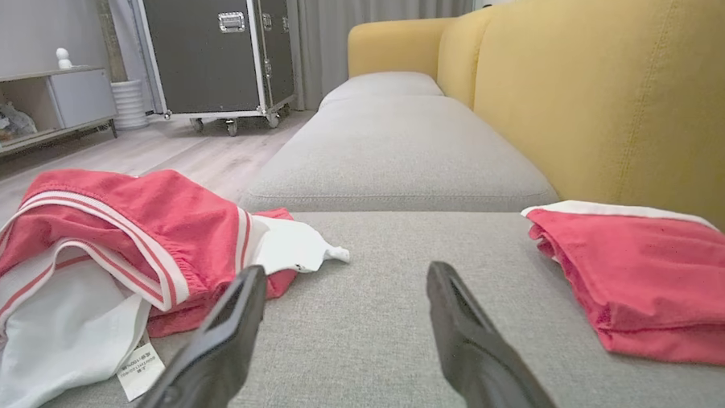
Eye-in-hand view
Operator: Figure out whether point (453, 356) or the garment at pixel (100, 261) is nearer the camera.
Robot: Should be point (453, 356).
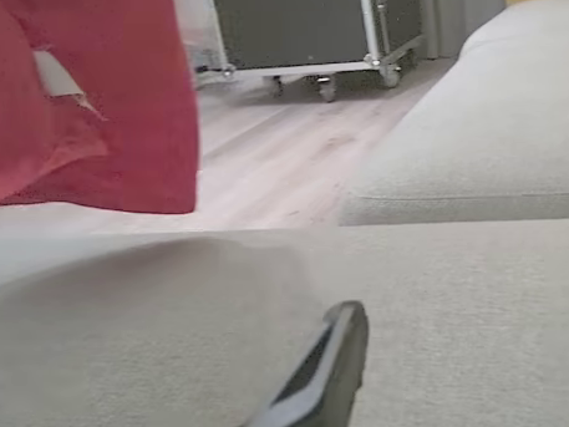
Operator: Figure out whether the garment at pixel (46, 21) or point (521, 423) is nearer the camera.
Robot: Should be point (521, 423).
